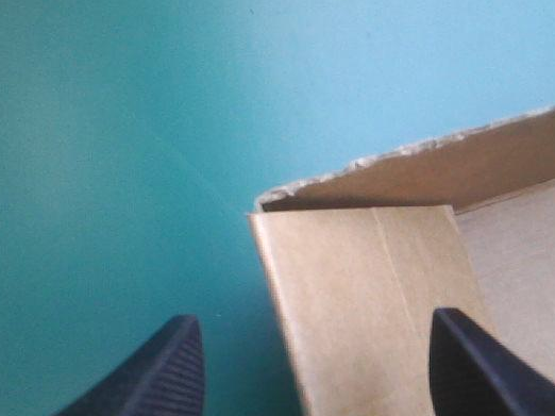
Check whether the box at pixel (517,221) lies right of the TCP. Yes.
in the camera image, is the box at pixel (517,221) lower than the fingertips No.
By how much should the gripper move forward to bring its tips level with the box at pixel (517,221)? 4.7 inches.
